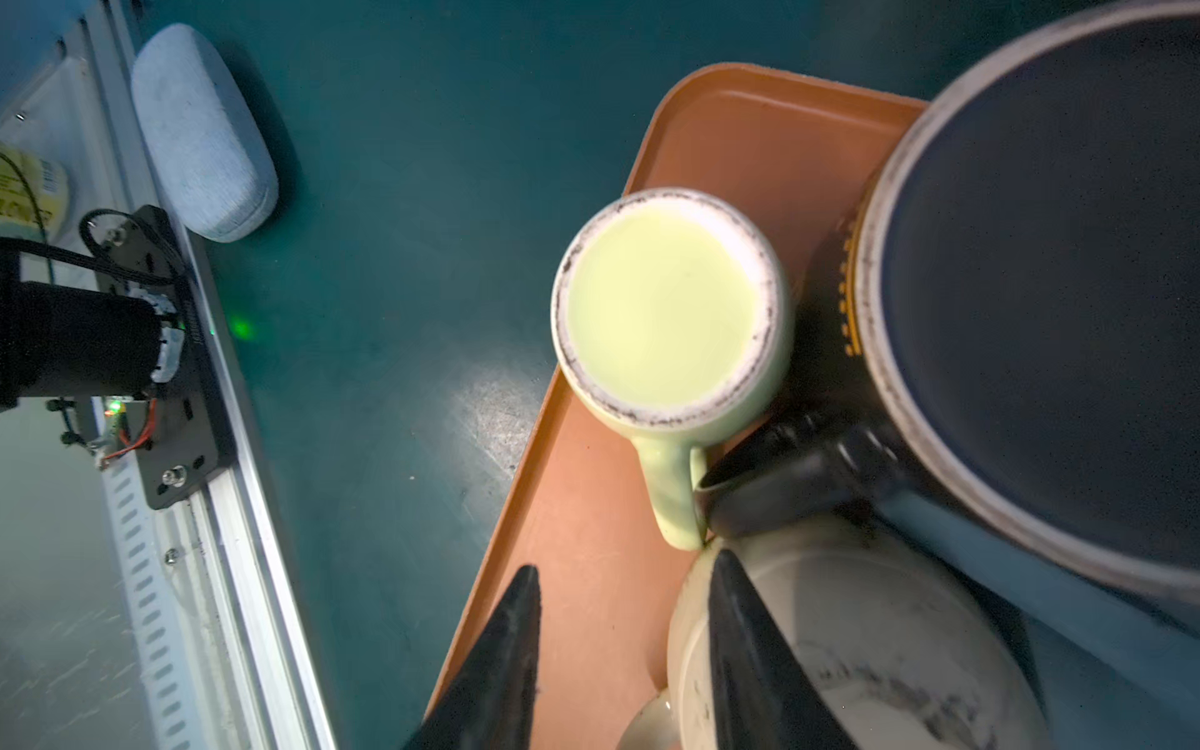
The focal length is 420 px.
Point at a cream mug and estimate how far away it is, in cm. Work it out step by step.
Pixel: (672, 298)
Edge pixels: (594, 414), (789, 292)
Span in the image = sqrt((789 - 594)^2 + (414 - 292)^2) = 230 px
Actual span ≈ 5.4 cm
Depth = focal length * actual span / span in the image = 420 * 5.4 / 230 = 9.9 cm
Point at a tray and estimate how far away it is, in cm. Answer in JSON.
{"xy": [781, 142], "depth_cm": 20.2}
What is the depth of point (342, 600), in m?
0.243
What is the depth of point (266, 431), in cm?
27.2
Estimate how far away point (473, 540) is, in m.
0.225
